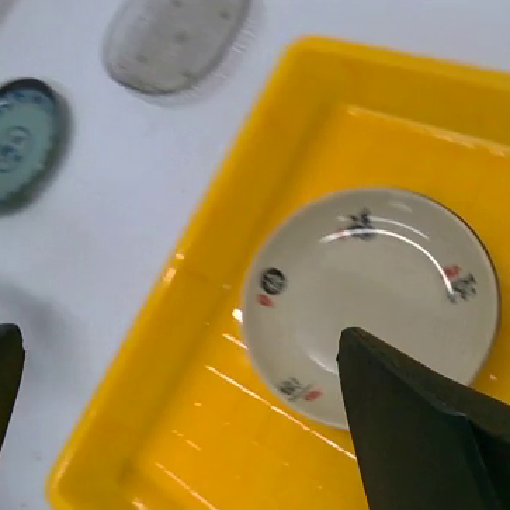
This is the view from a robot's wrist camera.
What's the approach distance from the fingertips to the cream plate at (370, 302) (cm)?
~13.2 cm

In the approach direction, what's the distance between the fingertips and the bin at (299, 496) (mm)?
~33 mm

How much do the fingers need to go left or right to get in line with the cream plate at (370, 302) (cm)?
11.6 cm right

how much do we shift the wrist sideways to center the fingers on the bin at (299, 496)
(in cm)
7.0 cm right

